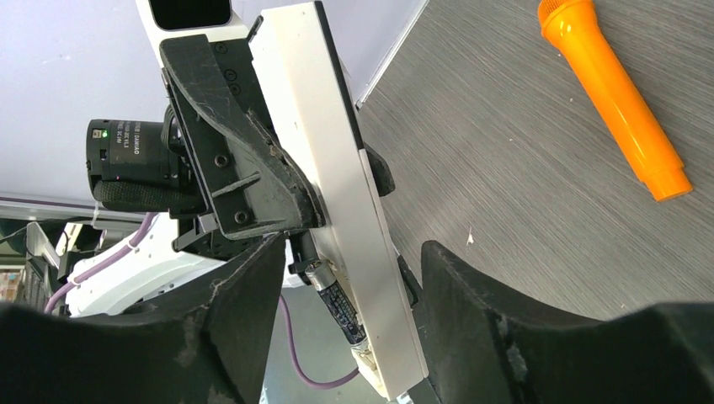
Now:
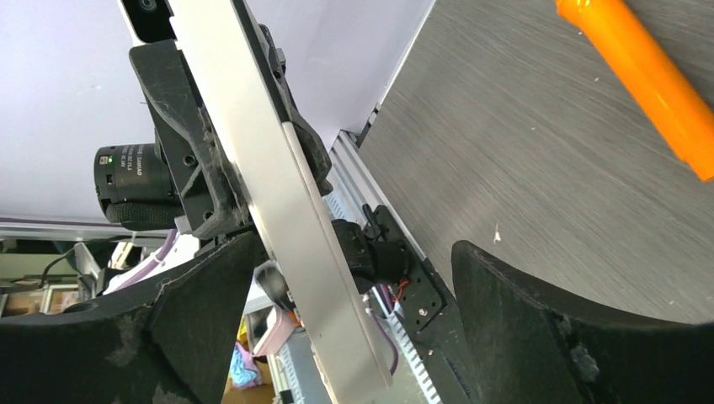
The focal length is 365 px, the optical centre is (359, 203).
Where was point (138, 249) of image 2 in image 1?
[96, 232]
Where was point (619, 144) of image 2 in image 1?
[587, 161]
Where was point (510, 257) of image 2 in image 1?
[481, 258]
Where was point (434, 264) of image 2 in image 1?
[407, 262]
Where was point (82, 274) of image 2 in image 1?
[32, 256]
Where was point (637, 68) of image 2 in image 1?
[609, 94]
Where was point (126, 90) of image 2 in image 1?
[99, 64]
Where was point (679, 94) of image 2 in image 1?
[642, 122]
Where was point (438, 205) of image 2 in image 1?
[414, 205]
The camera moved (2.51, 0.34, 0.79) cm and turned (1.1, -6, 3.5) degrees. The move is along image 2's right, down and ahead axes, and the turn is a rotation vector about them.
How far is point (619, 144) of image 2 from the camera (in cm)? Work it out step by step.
In image 1: (587, 161)
Lens distortion: small
With the camera's turn undone = (587, 161) rotated by (-1.1, 6, -3.5) degrees = (640, 149)
Disparity in x = 640 - 619 = 21 px
Pixels from centre = 640 - 359 = 281 px
Depth = (focal length * move right - pixels from centre * move ahead) / disparity = (365 * 2.51 - 281 * 0.79) / 21 = (916.15 - 221.99) / 21 = 694.16 / 21 = 33.1 cm
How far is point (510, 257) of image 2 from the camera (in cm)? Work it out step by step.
In image 1: (481, 258)
Lens distortion: small
With the camera's turn undone = (481, 258) rotated by (-1.1, 6, -3.5) degrees = (529, 259)
Disparity in x = 529 - 510 = 19 px
Pixels from centre = 529 - 359 = 170 px
Depth = (focal length * move right - pixels from centre * move ahead) / disparity = (365 * 2.51 - 170 * 0.79) / 19 = (916.15 - 134.3) / 19 = 781.85 / 19 = 41.1 cm
